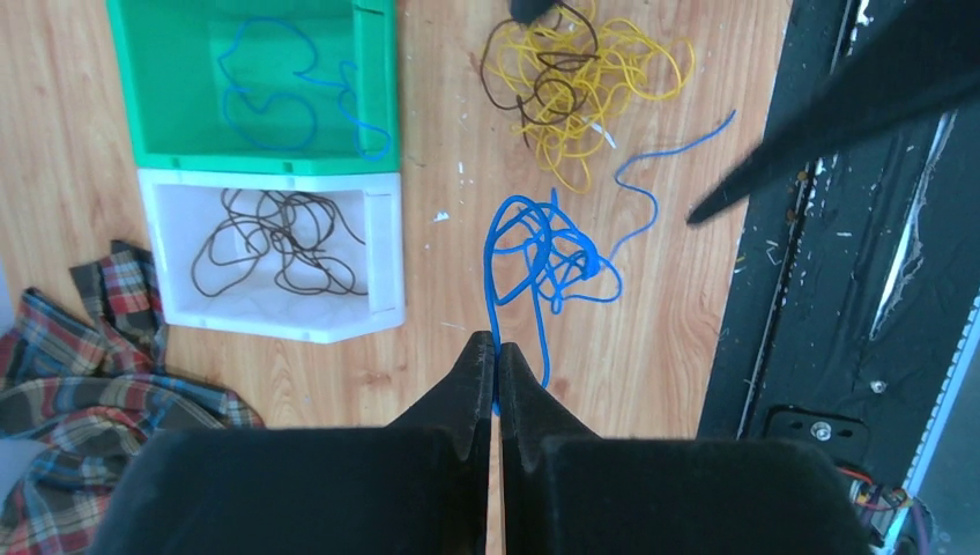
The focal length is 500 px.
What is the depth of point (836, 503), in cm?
3.2
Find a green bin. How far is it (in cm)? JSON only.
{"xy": [260, 78], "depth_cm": 39.5}
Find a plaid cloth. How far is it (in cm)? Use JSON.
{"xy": [90, 393], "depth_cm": 48.2}
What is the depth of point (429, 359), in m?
0.442
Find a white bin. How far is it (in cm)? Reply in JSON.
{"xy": [257, 309], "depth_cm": 39.9}
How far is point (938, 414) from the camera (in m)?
0.362
